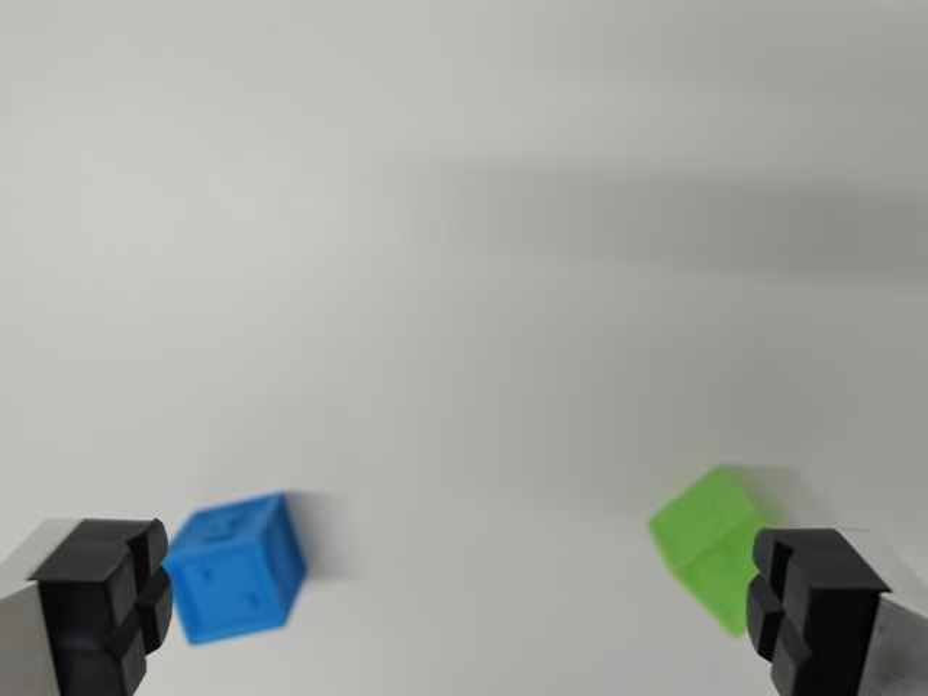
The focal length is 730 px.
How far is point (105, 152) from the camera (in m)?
0.377
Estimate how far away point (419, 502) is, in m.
0.422
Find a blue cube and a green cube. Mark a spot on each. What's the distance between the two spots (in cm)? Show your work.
Blue cube: pixel (237, 566), depth ≈ 38.0 cm
Green cube: pixel (703, 532), depth ≈ 36.8 cm
Difference in the image plane ≈ 23.7 cm
Depth difference = 38.0 - 36.8 = 1.2 cm
Distance = sqrt(difference in the image plane^2 + depth difference^2) = sqrt(23.7^2 + 1.2^2) = 23.7 cm
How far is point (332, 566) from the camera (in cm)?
43.2
